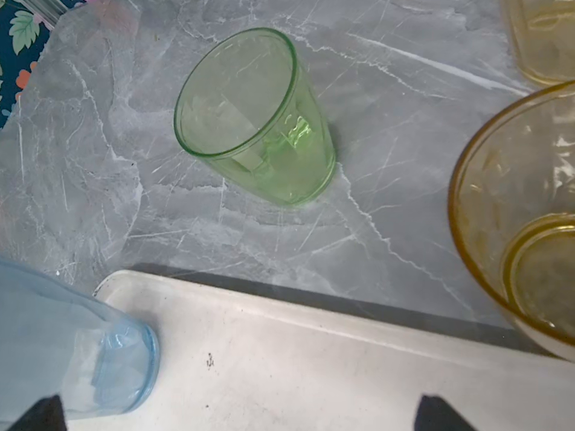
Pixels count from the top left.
Q1. What's farther from the viewpoint: the spot at x=444, y=171 or the spot at x=536, y=426?
A1. The spot at x=444, y=171.

Q2. Who's closer to the camera, the spot at x=40, y=85 or the spot at x=150, y=100?
A2. The spot at x=150, y=100.

Q3. Along the viewing direction, how far away is the spot at x=403, y=124?
A3. About 277 millimetres.

Q4. How distant is the spot at x=436, y=86 from the spot at x=403, y=124?
A4. About 31 millimetres.

Q5. Estimate the distance that separates the spot at x=150, y=100 and the spot at x=444, y=171.
A5. About 310 millimetres.

Q6. Give an estimate of the distance between the spot at x=40, y=85 and the spot at x=255, y=236.
A6. About 509 millimetres.

Q7. What's the depth of the spot at x=255, y=236 in this frame?
A7. About 296 millimetres.

Q8. Does the spot at x=436, y=86 lie beyond 400 millimetres of the camera? Return a boolean.
A8. False

